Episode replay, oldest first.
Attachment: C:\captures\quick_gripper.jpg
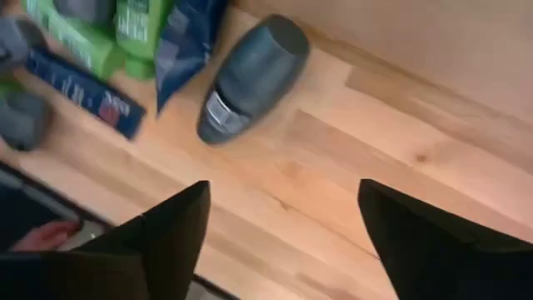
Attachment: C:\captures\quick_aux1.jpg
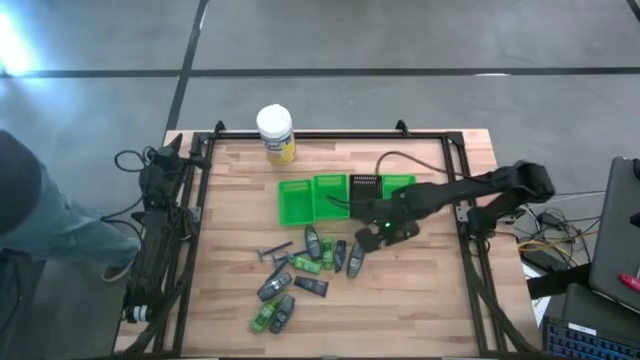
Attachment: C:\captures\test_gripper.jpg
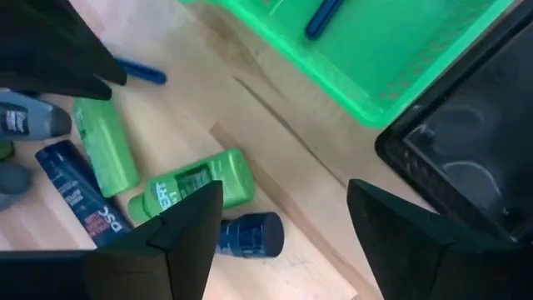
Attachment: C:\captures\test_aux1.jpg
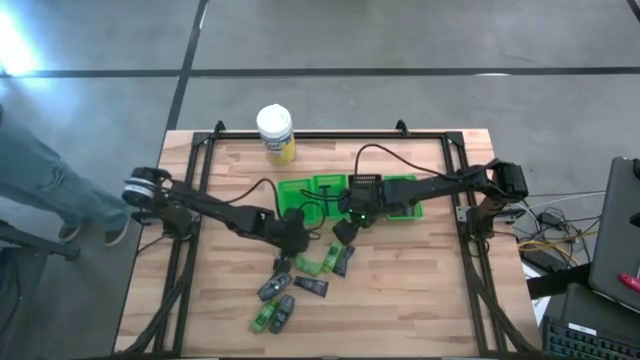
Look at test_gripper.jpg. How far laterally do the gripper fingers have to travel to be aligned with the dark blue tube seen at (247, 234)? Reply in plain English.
Close to 0.021 m to the left.
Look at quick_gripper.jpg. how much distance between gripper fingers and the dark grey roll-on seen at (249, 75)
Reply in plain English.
0.080 m.
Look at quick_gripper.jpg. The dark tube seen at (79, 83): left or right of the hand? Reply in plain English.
I'm going with left.
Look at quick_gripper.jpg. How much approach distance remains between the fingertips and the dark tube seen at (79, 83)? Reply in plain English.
0.145 m from the fingertips.
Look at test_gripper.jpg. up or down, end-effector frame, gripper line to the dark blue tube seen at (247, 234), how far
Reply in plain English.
That's 0.052 m down, gripper frame.
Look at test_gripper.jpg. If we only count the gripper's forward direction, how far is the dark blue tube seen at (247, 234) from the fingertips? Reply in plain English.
That'd be 0.041 m.
